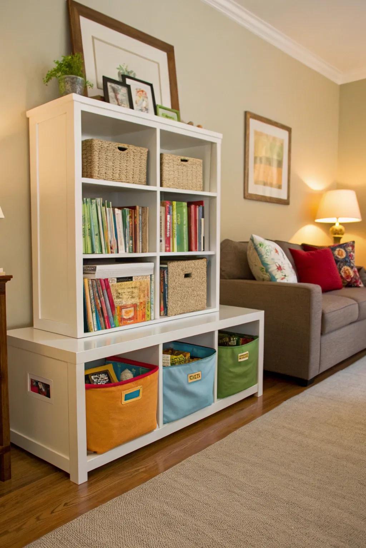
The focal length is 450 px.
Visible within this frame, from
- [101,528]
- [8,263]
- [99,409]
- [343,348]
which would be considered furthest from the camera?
[343,348]

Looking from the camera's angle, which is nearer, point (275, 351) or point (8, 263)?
point (8, 263)

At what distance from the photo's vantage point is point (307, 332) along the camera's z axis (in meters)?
2.67

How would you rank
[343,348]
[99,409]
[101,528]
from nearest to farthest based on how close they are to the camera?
[101,528], [99,409], [343,348]

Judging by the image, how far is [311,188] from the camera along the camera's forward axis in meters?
4.61

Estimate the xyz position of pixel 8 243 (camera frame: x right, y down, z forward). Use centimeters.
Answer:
(-81, -14, 208)

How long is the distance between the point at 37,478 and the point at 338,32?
158 inches

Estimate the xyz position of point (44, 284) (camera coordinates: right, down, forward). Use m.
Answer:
(-0.63, 0.05, 2.04)

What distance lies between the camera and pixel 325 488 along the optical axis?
5.36 feet

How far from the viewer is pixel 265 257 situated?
3.00 metres

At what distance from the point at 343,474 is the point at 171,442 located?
0.73 meters

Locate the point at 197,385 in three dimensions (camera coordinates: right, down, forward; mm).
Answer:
(67, 531, 2137)

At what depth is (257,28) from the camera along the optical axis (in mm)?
3617

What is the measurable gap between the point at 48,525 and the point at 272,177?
3.30 meters

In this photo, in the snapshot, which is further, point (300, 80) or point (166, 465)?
point (300, 80)

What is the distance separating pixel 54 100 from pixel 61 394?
1238mm

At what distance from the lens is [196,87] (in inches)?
124

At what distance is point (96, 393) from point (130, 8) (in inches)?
87.6

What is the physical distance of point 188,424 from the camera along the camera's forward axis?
213cm

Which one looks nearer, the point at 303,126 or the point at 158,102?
the point at 158,102

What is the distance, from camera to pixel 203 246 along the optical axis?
8.34 ft

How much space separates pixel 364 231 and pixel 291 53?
6.48ft

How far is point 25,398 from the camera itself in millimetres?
1887
